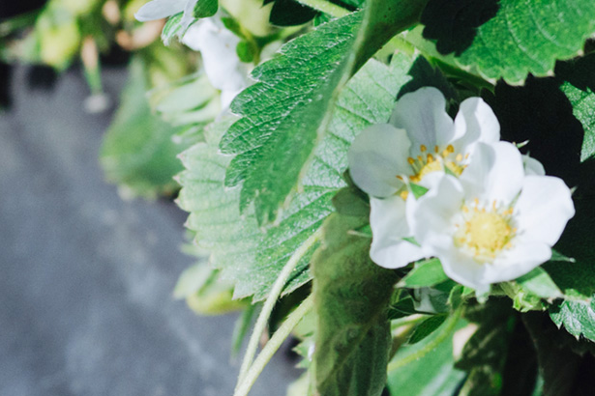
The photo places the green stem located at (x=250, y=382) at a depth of 22.4cm.
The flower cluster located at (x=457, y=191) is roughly 3.8cm across.
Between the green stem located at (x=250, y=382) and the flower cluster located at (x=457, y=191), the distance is 5.2cm.
